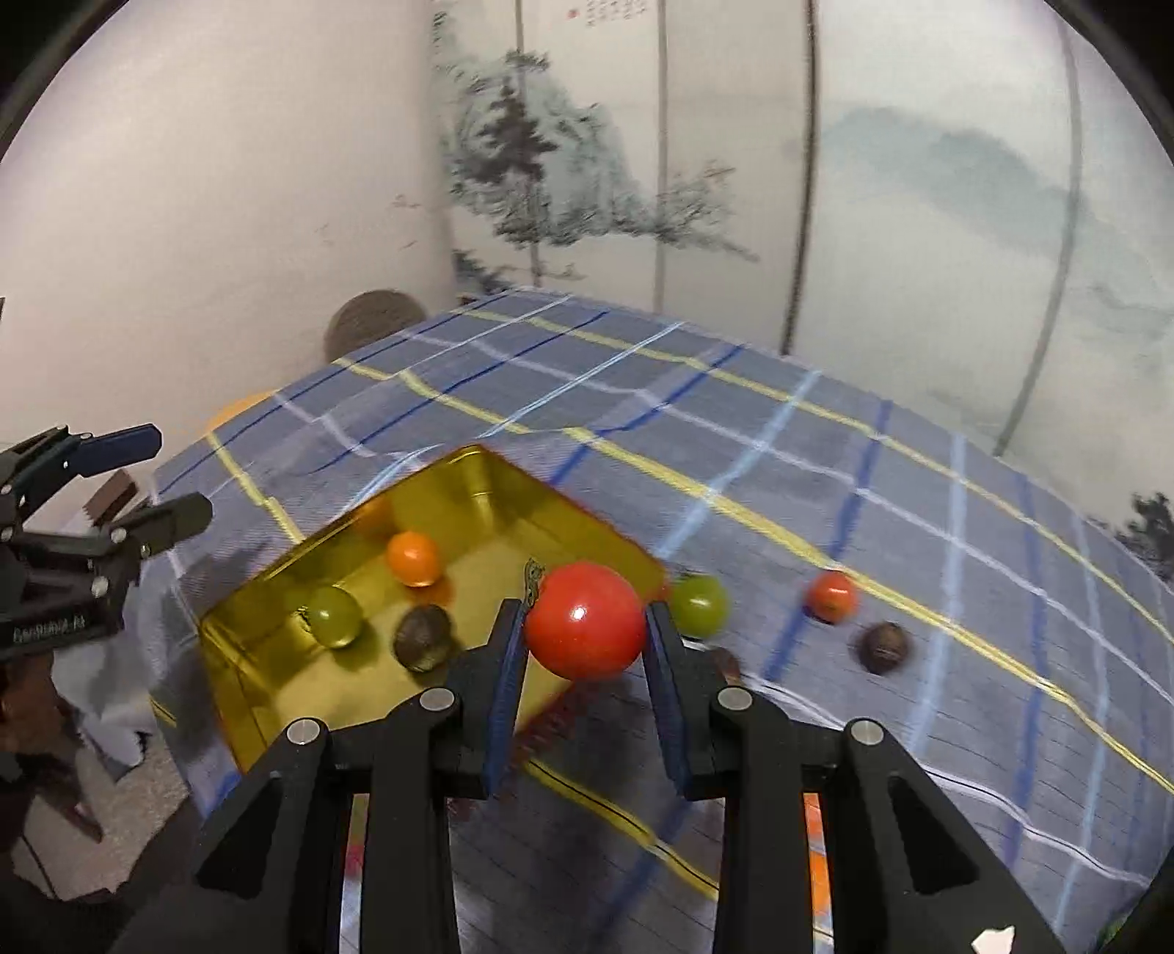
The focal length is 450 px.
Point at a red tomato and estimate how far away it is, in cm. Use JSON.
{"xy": [585, 624], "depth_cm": 10.0}
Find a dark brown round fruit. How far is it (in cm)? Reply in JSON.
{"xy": [882, 647], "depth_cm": 21.1}
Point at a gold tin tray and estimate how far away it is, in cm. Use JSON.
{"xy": [486, 514], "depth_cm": 32.4}
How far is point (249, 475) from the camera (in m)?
0.357
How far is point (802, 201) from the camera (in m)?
0.632
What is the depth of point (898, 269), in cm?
57.4
